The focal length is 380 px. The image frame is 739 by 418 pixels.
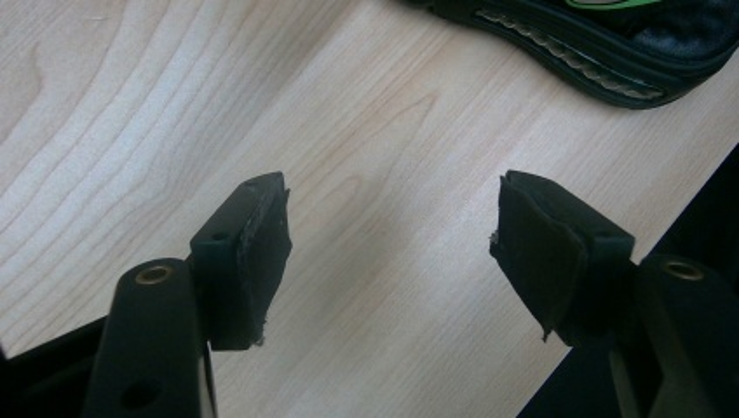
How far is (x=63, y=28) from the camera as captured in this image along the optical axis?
15.2cm

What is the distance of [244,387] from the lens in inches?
6.40

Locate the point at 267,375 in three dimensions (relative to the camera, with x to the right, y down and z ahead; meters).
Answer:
(-0.044, 0.072, 0.163)

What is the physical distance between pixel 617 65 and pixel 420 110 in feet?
0.263

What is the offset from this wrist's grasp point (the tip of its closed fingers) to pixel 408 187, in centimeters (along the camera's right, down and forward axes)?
(1.2, -0.5, 6.0)

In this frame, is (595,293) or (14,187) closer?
(595,293)

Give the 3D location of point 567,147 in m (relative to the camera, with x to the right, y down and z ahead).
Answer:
(0.091, -0.029, 0.174)

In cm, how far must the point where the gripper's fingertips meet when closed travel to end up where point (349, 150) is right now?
6.2

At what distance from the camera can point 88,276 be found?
0.155 m

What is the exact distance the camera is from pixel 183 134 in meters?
0.158

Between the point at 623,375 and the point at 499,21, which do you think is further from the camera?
the point at 499,21

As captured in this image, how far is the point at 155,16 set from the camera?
0.510ft

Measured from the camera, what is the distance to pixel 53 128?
15.3 cm

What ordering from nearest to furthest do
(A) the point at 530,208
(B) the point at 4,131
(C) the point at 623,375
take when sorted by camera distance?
(C) the point at 623,375
(A) the point at 530,208
(B) the point at 4,131

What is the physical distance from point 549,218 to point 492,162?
9.2 cm

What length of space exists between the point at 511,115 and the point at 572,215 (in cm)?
10.2

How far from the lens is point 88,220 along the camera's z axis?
0.155m

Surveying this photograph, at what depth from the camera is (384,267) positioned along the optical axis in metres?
0.167

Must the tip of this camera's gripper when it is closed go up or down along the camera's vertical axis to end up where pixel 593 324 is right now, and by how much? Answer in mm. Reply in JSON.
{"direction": "down", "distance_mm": 29}

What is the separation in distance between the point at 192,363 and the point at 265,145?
0.120m

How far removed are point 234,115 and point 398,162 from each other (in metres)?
0.073

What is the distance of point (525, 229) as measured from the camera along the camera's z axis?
0.093m

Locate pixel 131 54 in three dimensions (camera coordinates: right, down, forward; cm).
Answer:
(-9.8, -6.4, 15.5)

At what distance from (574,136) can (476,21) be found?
69 mm

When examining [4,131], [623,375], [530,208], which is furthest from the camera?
[4,131]

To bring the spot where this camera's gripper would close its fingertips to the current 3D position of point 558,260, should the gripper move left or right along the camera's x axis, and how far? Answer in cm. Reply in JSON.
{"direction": "right", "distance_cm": 3.5}

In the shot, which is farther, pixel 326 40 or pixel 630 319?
pixel 326 40
